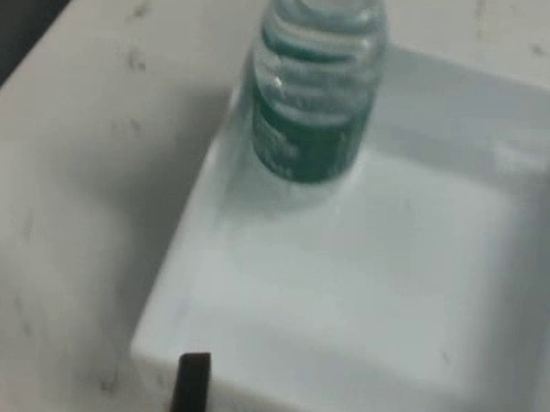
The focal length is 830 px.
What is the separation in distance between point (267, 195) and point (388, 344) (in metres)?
0.108

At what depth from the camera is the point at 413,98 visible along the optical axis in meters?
0.471

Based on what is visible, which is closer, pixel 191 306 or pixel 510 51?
pixel 191 306

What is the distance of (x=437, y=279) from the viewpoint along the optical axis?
45.9 centimetres

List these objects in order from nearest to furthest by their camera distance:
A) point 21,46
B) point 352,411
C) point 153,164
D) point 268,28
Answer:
1. point 268,28
2. point 352,411
3. point 153,164
4. point 21,46

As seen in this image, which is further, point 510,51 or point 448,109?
point 510,51

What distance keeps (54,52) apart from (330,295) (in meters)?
0.228

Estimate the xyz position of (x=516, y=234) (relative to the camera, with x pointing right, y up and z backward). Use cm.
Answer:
(13.6, -1.6, -47.3)

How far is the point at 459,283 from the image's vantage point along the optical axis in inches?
18.05

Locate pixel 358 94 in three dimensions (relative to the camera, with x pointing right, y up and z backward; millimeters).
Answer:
(37, 51, -377)

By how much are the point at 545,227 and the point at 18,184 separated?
11.82 inches

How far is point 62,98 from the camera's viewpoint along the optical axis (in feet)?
1.642

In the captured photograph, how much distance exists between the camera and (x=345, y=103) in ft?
1.243

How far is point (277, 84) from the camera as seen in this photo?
37.6 centimetres

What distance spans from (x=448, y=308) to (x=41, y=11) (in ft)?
1.759

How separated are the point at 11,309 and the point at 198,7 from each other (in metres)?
0.223

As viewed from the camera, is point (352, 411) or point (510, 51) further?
point (510, 51)

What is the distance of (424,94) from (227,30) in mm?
137

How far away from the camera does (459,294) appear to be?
45.6cm

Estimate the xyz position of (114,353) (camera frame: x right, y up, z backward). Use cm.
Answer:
(-8.5, -7.8, -43.6)

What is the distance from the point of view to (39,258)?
45.7 cm

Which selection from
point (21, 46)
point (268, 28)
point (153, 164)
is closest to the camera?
point (268, 28)

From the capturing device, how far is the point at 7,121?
49.2 centimetres
